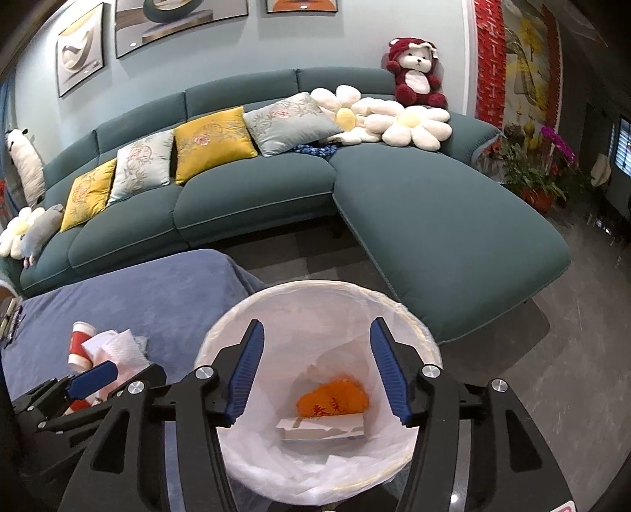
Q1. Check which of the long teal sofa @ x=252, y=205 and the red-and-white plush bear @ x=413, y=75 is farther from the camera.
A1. red-and-white plush bear

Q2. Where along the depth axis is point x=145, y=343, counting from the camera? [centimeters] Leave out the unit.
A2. 33.4

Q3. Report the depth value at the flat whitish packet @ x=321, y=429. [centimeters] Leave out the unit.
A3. 32.3

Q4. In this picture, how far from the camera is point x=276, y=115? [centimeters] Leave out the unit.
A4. 106.0

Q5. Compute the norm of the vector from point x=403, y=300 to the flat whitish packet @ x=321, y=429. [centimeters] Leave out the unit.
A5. 34.4

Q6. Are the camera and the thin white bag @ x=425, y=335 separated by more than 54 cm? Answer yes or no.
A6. no

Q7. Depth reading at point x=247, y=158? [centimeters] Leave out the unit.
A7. 107.7

